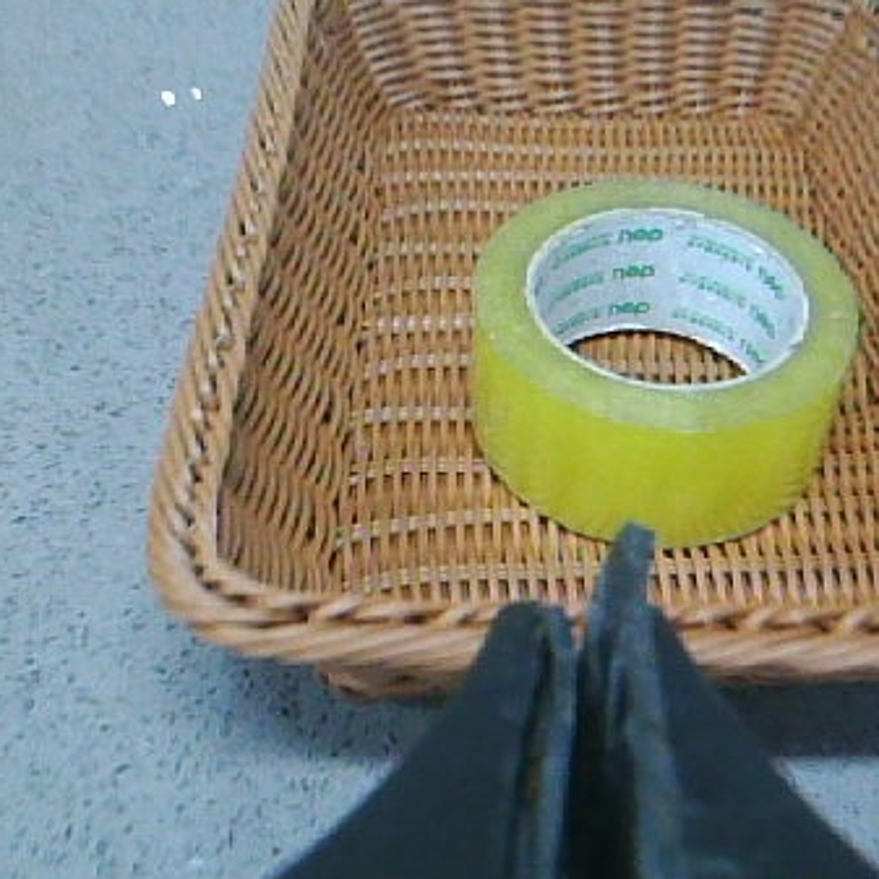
The tape, as compared with the brown basket at (449, 84), is found further to the right in the image.
The vertical direction in the picture that takes the tape to the brown basket at (449, 84) is up.
the depth move for the brown basket at (449, 84) to reach the tape, relative to the camera, is closer
